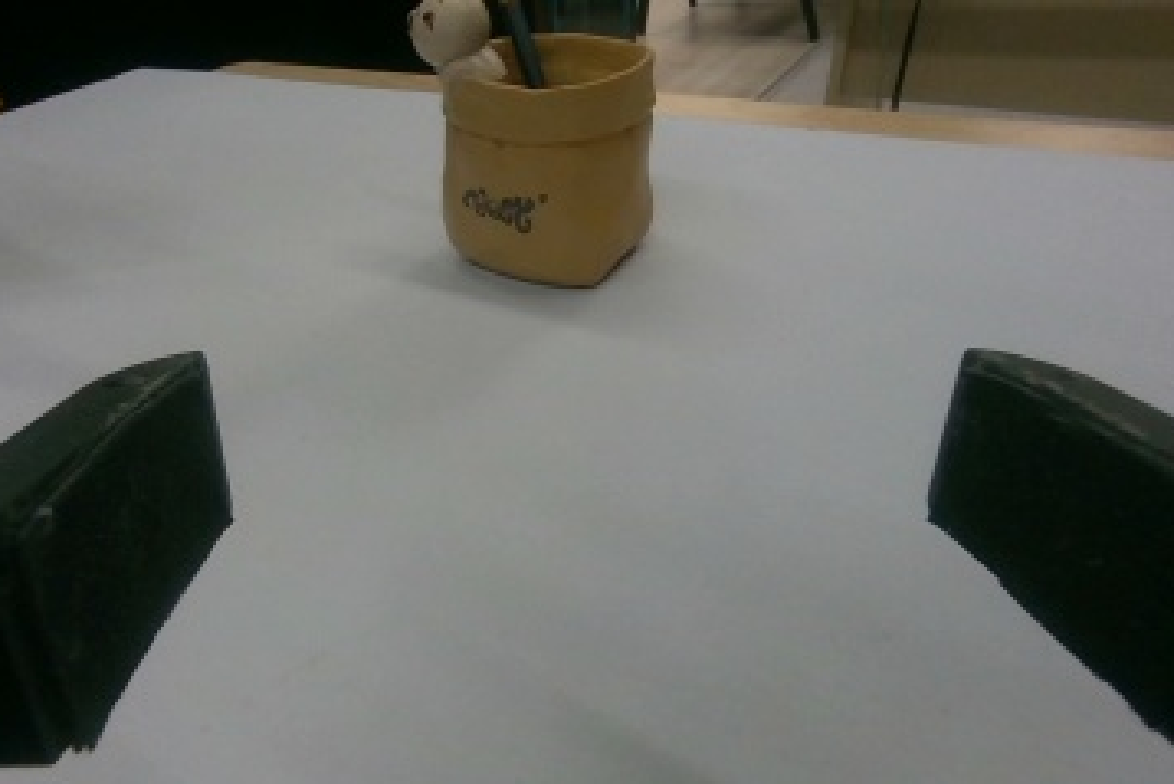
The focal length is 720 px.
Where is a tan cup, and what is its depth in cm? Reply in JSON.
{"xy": [546, 178], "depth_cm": 25.3}
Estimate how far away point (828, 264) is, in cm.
27.6
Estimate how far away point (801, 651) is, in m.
0.152
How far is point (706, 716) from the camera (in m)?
0.144
